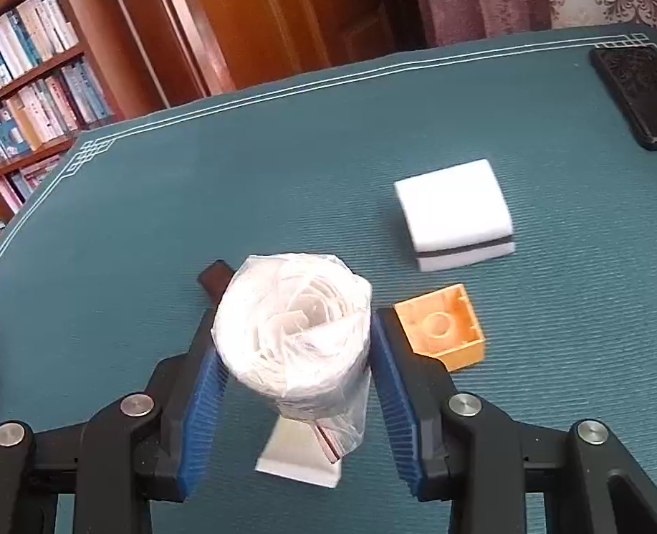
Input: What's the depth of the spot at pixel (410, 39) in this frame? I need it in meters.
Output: That's 0.926 meters.
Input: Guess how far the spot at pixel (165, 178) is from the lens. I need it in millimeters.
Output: The spot at pixel (165, 178) sits about 388 millimeters away.
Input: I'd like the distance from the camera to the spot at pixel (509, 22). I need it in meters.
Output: It's about 0.490 meters away.
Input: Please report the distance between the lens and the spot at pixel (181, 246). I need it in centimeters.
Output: Roughly 30.8 centimeters from the viewpoint.
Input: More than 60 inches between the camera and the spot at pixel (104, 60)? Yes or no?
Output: no
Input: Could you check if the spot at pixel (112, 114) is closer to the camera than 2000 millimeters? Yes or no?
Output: yes
